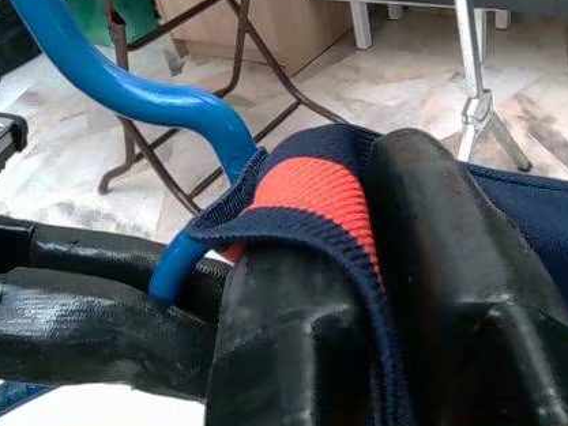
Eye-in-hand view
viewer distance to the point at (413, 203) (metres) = 0.073
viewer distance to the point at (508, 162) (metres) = 1.234
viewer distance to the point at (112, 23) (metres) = 0.963
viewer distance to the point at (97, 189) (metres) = 1.567
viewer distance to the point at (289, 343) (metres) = 0.071
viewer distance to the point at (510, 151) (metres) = 1.131
